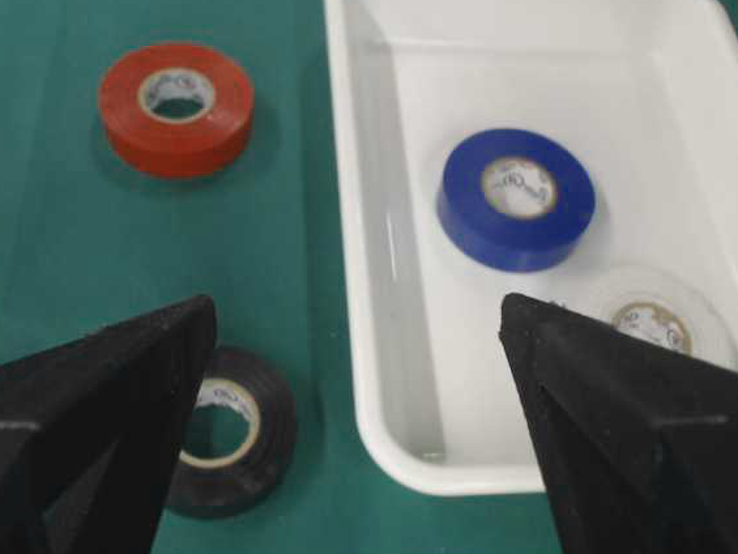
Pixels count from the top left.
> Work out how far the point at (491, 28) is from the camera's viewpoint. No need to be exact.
464 mm
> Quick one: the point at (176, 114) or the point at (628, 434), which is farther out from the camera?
the point at (176, 114)
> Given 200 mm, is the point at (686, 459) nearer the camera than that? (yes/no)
yes
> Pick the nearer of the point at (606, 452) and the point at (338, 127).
the point at (606, 452)
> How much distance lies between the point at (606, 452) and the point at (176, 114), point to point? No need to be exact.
354 mm
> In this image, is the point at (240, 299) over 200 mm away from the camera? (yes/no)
yes
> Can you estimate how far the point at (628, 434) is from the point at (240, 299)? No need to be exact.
286 mm
